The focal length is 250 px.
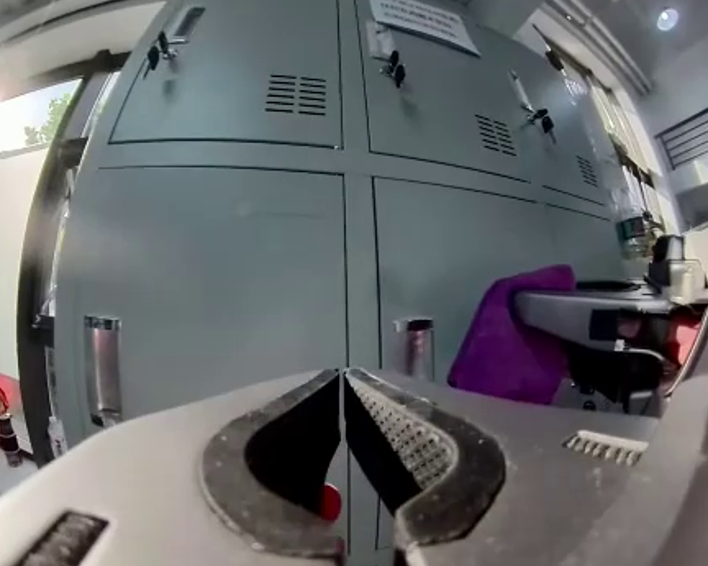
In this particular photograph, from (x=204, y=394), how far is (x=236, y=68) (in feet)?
1.150

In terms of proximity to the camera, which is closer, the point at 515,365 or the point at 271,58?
the point at 515,365

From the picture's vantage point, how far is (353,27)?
256 mm

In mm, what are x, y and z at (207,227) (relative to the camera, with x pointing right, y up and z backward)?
(-131, 47, -194)

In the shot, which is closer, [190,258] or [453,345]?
[190,258]

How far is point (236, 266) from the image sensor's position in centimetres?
20.0

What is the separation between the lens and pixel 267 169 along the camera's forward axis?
0.697 feet

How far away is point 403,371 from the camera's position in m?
0.235

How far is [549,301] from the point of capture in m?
0.137

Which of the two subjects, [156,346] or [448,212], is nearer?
[156,346]

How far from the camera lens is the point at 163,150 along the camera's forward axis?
18.3 centimetres

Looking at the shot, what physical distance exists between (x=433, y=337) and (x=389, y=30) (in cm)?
45.3

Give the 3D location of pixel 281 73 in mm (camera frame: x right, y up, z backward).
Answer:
(-84, 246, -222)

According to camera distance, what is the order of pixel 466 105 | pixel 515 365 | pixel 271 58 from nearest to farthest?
pixel 515 365, pixel 271 58, pixel 466 105

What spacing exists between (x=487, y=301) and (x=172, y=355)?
26.2 centimetres

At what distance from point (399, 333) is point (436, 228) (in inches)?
4.64

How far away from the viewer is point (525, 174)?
1.024ft

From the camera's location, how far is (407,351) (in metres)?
0.237

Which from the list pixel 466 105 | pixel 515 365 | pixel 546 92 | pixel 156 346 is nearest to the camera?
pixel 515 365

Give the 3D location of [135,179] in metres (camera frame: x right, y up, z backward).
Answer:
(-0.212, 0.095, -0.175)

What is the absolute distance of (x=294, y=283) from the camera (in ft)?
0.699

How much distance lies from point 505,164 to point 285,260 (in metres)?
0.327

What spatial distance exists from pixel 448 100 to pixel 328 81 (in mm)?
174
